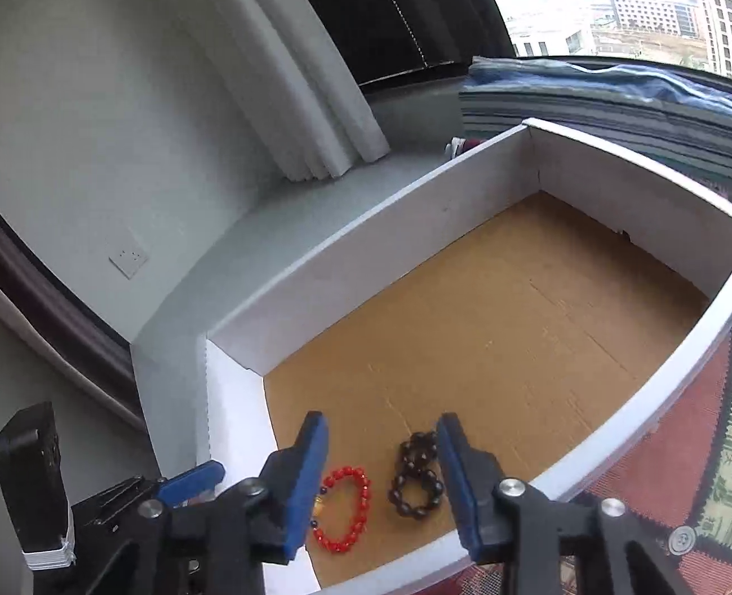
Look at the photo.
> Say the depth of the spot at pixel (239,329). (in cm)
That's 37.1 centimetres.
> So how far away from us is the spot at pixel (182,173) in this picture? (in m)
I'd say 0.790 metres.
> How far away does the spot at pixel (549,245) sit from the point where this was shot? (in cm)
I'd say 34.6 centimetres.
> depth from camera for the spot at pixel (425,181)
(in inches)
I'd estimate 14.1 inches.
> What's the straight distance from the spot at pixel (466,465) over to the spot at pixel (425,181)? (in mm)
Best guess: 323 millimetres.
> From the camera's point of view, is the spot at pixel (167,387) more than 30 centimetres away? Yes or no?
Yes
